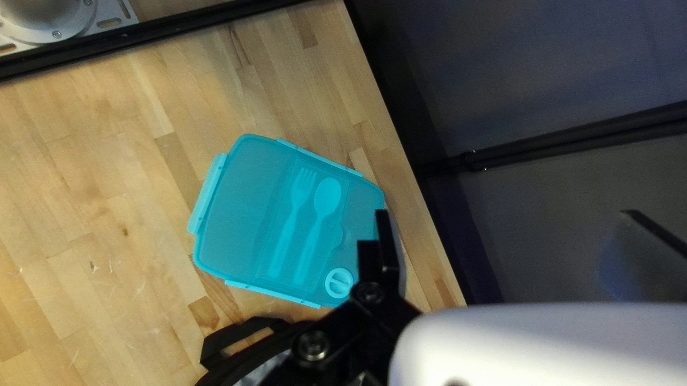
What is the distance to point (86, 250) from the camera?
0.466m

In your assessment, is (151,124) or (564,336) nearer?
(564,336)

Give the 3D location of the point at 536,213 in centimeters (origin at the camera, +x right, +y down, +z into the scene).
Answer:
(36.0, 2.5, 69.6)

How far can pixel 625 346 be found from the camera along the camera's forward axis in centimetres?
7.1

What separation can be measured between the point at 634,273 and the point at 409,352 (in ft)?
0.350

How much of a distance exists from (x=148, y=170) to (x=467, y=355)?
51.4cm

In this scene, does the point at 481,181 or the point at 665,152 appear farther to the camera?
the point at 481,181

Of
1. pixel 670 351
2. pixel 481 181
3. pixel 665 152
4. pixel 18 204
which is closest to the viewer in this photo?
pixel 670 351

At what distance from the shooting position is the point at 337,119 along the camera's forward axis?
605mm

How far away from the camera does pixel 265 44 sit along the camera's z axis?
0.564m

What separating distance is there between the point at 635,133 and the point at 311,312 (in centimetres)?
51.8

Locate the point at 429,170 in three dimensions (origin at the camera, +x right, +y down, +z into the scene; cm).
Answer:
(19.7, -6.7, 84.2)

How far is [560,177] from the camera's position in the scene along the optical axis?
2.061ft

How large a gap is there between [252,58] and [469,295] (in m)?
0.723

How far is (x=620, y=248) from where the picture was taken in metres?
0.139

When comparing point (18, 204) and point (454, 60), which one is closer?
point (18, 204)

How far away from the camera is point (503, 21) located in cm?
57.4

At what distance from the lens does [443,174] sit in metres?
0.842

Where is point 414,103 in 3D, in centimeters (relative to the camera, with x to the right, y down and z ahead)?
(15.5, -20.7, 80.0)

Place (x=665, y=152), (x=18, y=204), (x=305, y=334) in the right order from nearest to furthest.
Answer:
(x=305, y=334), (x=18, y=204), (x=665, y=152)

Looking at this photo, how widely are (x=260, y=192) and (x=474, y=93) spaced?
0.438 m

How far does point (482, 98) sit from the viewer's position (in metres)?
0.669

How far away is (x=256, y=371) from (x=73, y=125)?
0.379 metres
